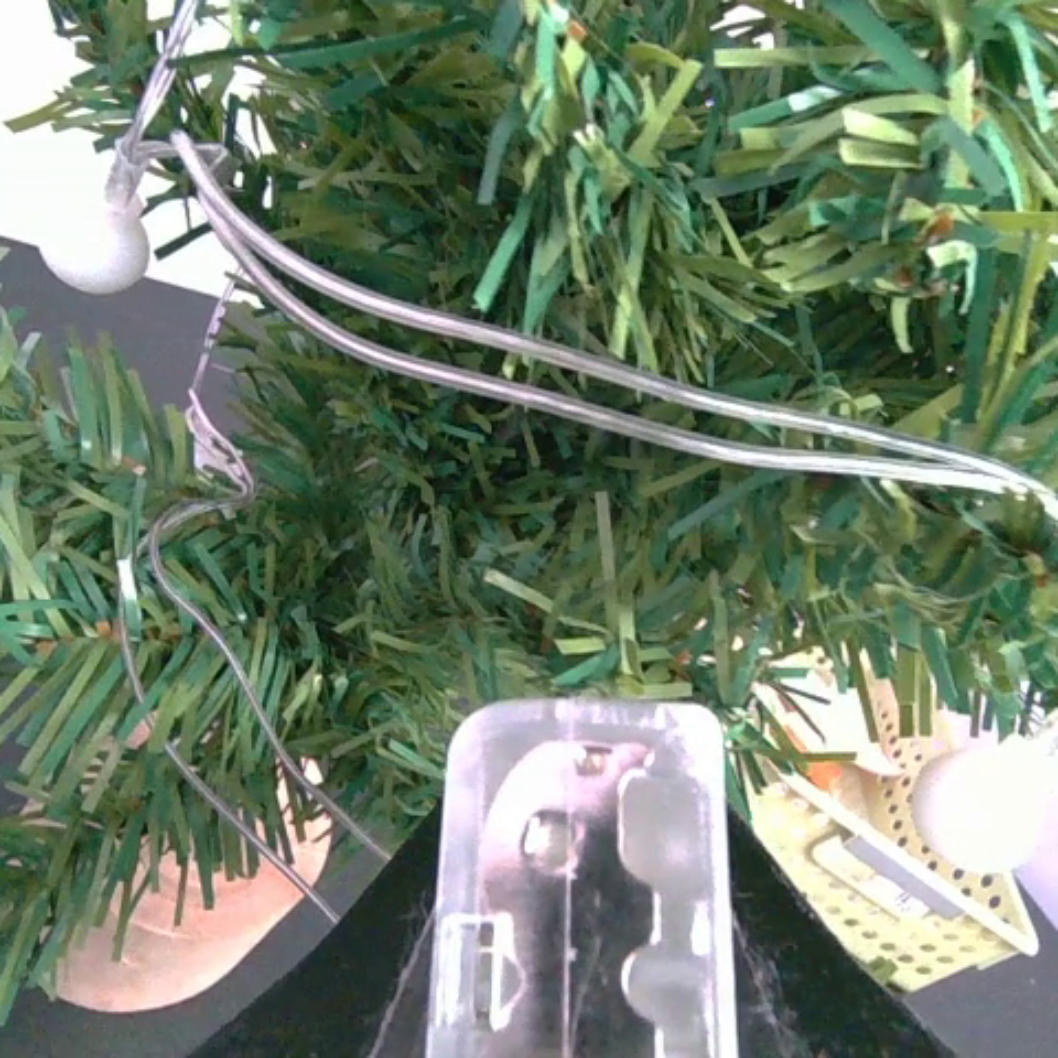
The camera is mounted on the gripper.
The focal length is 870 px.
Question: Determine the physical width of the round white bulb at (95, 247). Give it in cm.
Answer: about 1.5 centimeters

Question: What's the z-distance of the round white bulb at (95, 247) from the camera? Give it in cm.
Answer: about 12.9 centimeters

